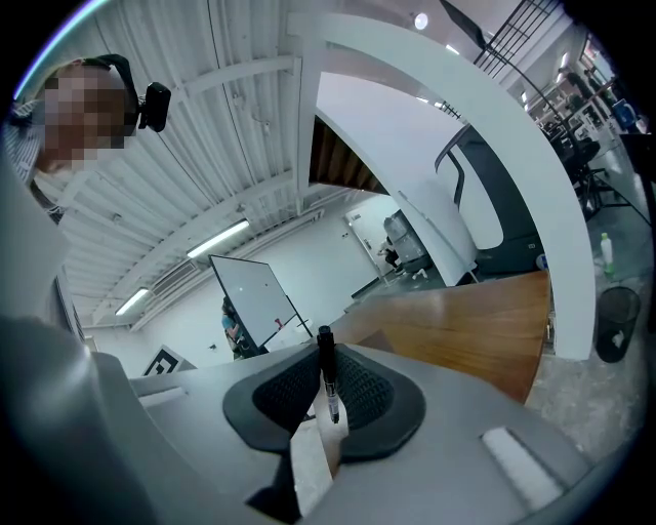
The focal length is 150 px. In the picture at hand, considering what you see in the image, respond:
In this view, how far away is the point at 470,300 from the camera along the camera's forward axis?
1.138 ft

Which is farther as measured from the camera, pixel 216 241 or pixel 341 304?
pixel 341 304

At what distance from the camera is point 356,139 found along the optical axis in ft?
3.977

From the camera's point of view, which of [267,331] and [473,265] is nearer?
[473,265]

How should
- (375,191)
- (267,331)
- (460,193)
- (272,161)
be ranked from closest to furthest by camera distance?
(460,193), (267,331), (272,161), (375,191)

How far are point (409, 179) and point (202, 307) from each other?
4498 millimetres

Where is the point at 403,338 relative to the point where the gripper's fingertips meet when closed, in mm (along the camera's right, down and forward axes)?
(233, 169, 308)

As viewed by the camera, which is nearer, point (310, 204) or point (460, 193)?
point (460, 193)

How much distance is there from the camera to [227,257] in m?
1.364

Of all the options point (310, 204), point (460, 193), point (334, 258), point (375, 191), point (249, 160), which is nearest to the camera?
point (460, 193)

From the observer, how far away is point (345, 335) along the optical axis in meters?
0.717

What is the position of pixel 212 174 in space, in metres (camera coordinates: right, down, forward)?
(-1.467, -1.149, 1.549)

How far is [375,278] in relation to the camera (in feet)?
12.706

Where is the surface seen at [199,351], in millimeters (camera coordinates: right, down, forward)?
(-3098, 2080, 2823)

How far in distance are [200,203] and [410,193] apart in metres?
2.628

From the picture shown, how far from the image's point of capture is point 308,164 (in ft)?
6.866

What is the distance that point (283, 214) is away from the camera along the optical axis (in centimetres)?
339.7

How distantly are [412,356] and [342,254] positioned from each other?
11.723 ft

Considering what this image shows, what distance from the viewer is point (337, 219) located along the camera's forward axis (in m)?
4.009

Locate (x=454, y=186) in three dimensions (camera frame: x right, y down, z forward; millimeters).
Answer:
(954, -595, 907)

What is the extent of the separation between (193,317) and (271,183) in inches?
139.91

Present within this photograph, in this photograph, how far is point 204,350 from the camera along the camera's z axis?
9.380ft

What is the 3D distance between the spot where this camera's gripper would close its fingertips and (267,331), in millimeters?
1436

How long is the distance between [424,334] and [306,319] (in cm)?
335.4

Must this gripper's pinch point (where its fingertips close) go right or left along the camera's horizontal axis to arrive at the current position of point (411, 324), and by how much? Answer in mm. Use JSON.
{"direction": "right", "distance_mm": 283}

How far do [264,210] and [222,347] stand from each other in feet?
10.581

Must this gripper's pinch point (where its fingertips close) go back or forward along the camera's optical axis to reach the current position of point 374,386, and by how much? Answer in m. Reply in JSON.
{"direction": "back", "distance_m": 0.038}
